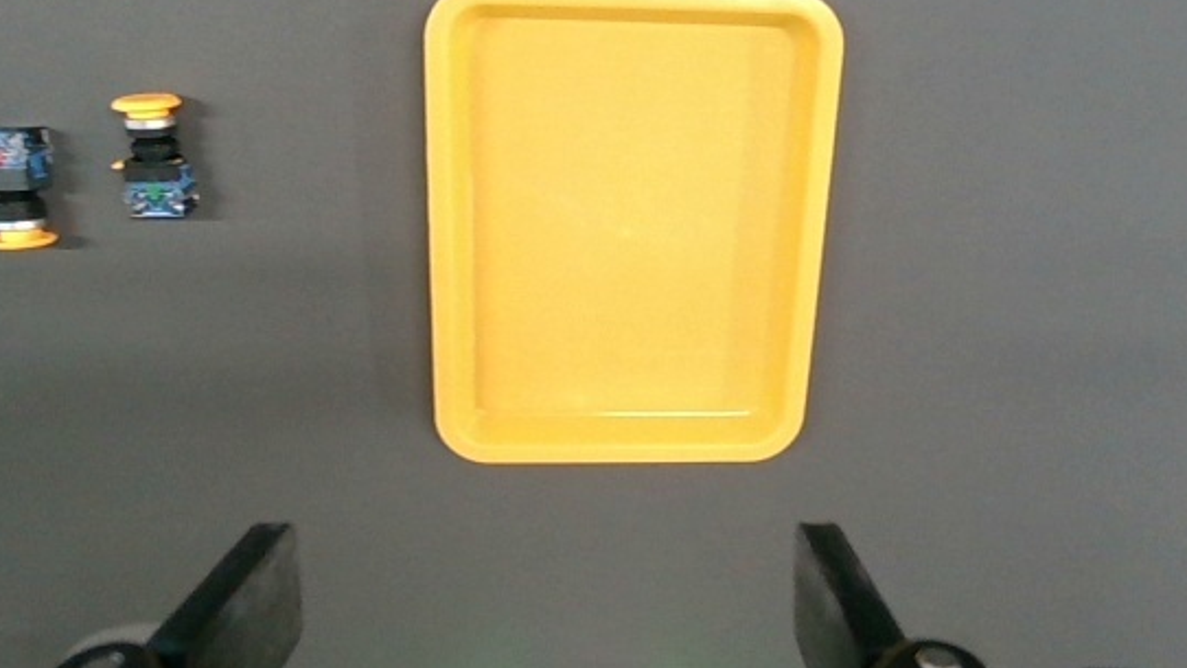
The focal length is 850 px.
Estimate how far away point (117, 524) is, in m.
0.644
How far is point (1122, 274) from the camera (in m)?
0.625
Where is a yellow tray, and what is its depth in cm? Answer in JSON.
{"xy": [631, 136], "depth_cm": 57.6}
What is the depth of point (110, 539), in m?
0.648
